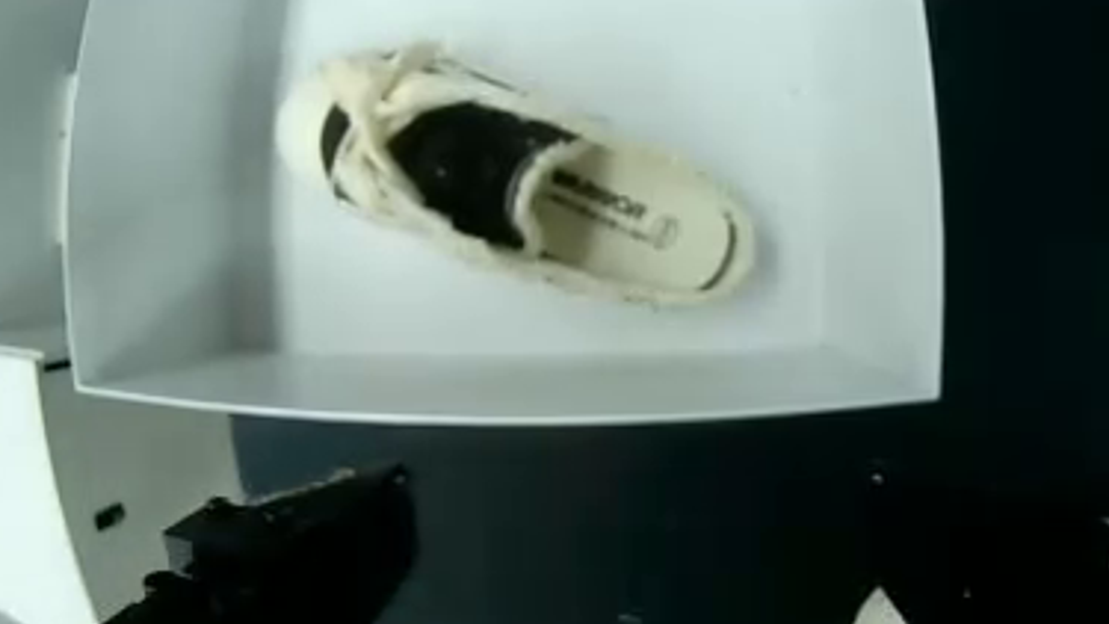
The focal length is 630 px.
Does the shoe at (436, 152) span more than 0.17 m in width? Yes or no?
No.
The insole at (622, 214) stays put; if you carried the shoe there, would you move it right or left across the image?
right
